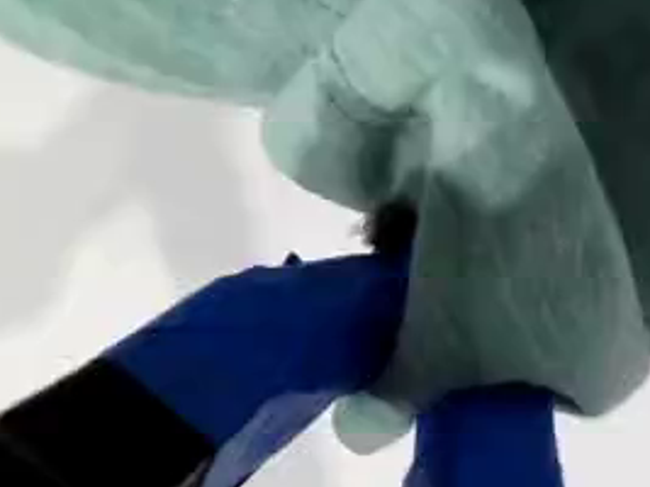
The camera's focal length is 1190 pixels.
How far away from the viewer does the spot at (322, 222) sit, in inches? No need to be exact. Close to 10 in.
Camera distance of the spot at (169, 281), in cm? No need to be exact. Somewhere near 29 cm.
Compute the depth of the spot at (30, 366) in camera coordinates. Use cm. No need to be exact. It's roughly 33 cm from the lens.
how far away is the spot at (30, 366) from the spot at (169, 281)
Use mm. Around 66 mm.
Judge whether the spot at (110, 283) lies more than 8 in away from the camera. Yes
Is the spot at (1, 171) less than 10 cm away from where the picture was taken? No
